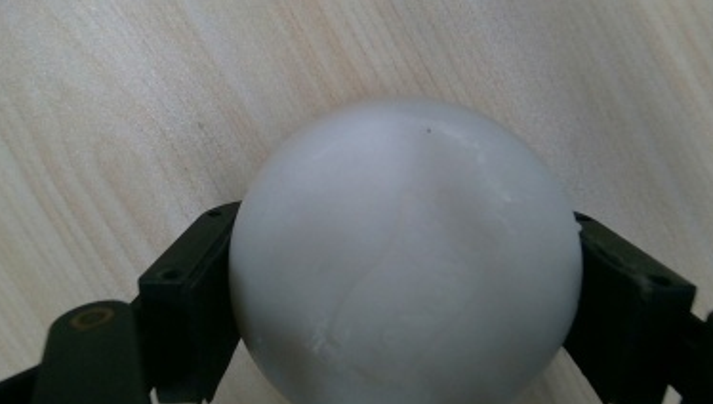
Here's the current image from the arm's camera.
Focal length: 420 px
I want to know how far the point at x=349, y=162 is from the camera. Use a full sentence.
The scene depth at the point at x=349, y=162 is 66 mm.

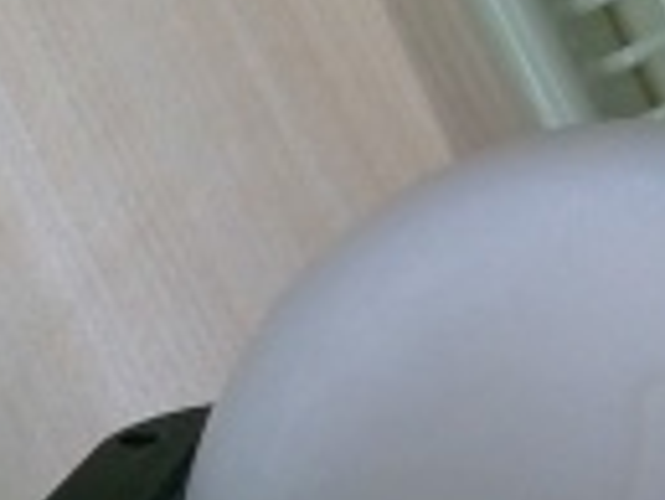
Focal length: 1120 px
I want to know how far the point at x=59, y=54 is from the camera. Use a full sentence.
The scene depth at the point at x=59, y=54 is 194 mm.

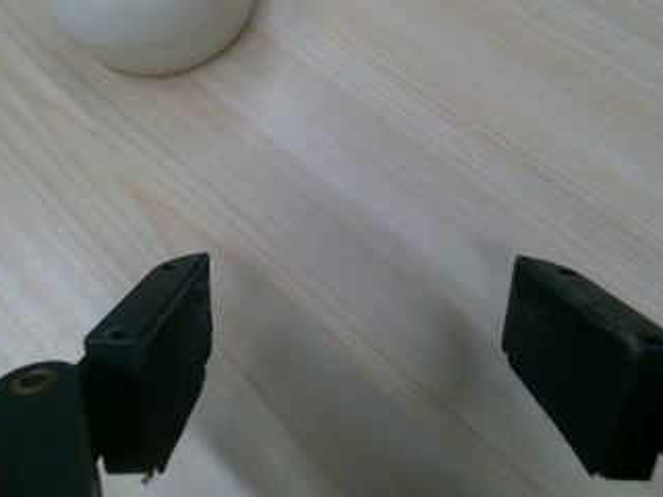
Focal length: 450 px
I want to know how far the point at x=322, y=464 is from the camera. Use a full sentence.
The scene depth at the point at x=322, y=464 is 109 mm.

